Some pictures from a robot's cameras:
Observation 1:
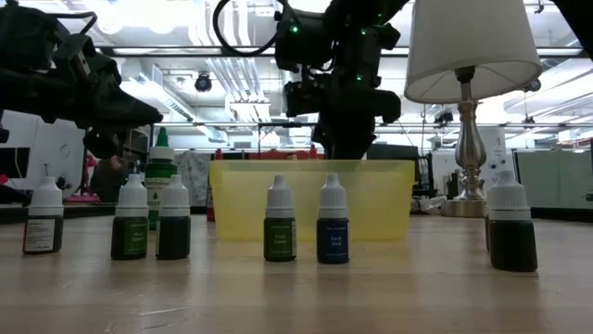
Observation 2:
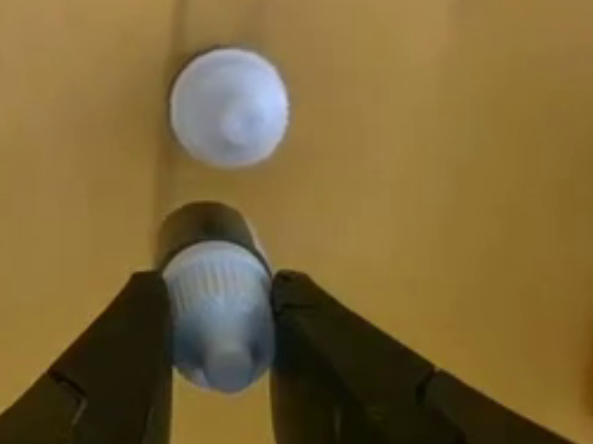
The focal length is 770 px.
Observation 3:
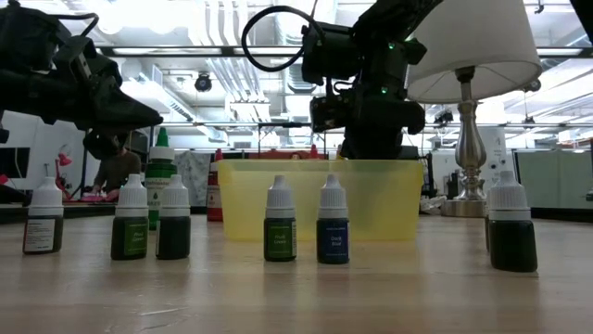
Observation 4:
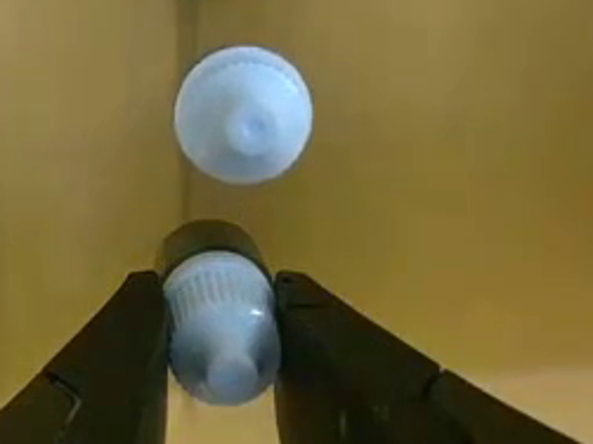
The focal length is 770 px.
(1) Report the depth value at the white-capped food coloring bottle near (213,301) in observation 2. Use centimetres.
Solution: About 10.0 cm.
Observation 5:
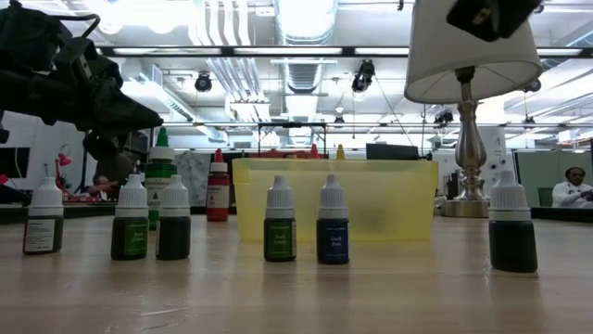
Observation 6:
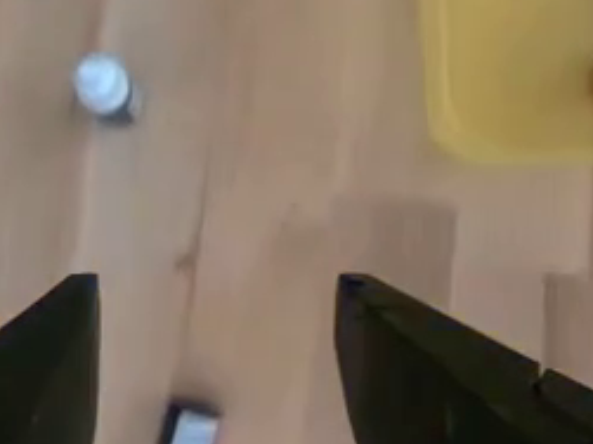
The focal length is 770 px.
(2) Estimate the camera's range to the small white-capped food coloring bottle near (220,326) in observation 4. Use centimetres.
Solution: About 9.6 cm.
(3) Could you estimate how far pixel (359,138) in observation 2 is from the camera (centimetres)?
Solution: About 15.6 cm.
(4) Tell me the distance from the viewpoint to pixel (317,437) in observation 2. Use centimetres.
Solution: About 8.8 cm.
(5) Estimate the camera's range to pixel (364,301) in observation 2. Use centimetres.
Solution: About 16.4 cm.
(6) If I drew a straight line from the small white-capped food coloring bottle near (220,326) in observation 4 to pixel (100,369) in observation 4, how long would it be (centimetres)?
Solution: About 2.4 cm.
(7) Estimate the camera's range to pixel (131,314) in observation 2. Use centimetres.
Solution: About 8.9 cm.
